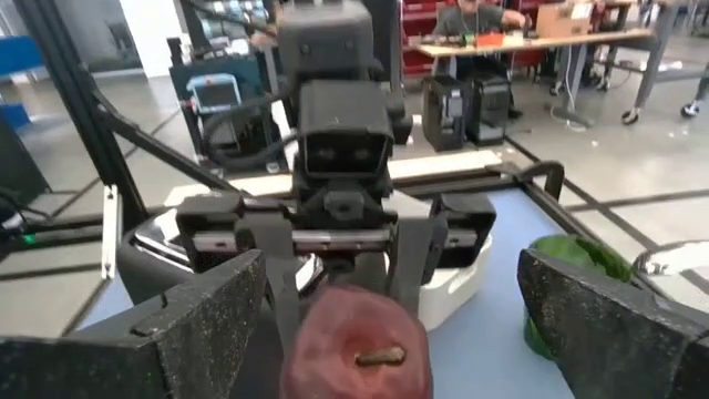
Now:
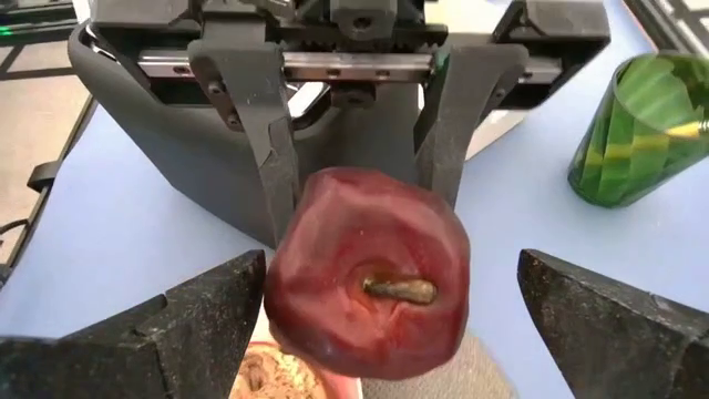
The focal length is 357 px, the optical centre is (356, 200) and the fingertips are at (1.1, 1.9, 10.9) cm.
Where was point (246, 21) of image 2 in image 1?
[270, 211]
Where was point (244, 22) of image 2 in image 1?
[269, 212]
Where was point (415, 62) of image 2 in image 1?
[379, 234]
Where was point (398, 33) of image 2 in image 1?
[366, 216]
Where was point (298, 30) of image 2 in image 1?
[303, 216]
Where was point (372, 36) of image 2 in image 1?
[350, 216]
